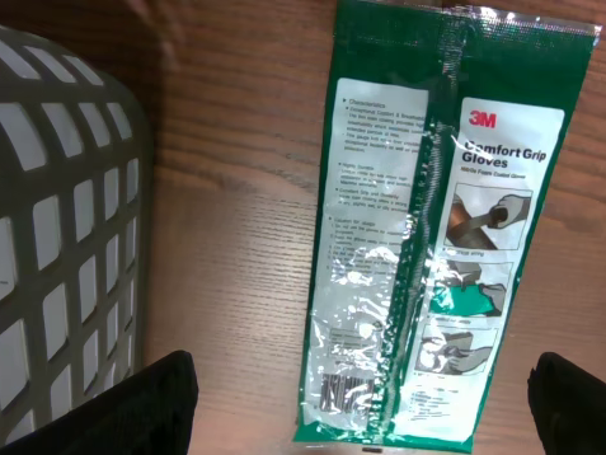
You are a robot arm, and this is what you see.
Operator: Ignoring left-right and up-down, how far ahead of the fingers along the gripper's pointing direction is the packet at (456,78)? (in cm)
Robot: Around 16.8 cm.
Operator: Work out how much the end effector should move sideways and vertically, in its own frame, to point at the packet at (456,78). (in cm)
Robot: Right 5.4 cm, then up 4.7 cm.
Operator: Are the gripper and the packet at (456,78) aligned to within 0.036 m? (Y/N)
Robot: N.
